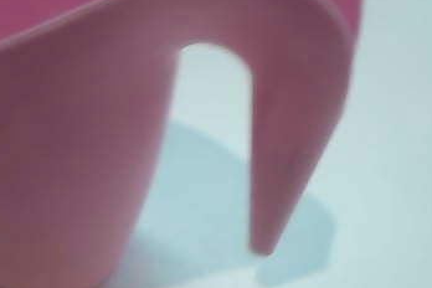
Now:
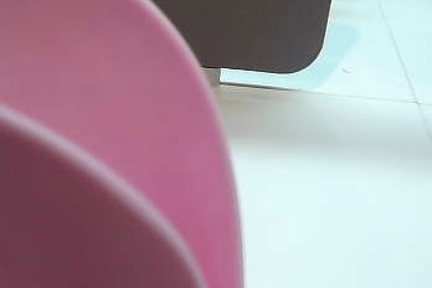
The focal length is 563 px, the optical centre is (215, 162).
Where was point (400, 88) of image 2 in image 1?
out of view
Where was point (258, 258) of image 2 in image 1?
hidden
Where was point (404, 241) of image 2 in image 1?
out of view
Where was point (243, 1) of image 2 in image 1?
out of view
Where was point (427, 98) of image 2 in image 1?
out of view
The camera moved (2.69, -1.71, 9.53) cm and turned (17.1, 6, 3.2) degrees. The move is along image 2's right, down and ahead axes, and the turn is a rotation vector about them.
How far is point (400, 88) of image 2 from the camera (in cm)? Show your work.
Match in image 1: out of view, so can't triangulate
Estimated depth ≈ 56.3 cm
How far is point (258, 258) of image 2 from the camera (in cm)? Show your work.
Match in image 1: hidden, so can't triangulate
Estimated depth ≈ 35.6 cm
